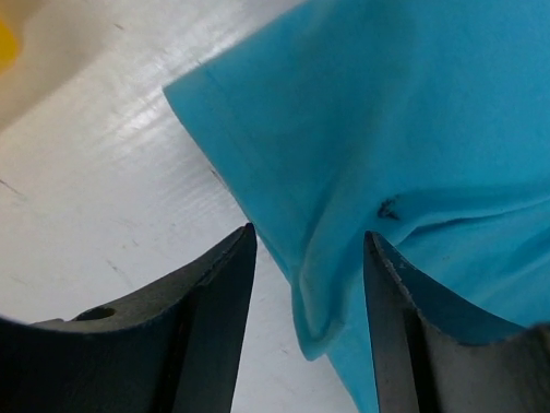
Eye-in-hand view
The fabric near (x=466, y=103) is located 8.6 centimetres from the end effector's fingertips.
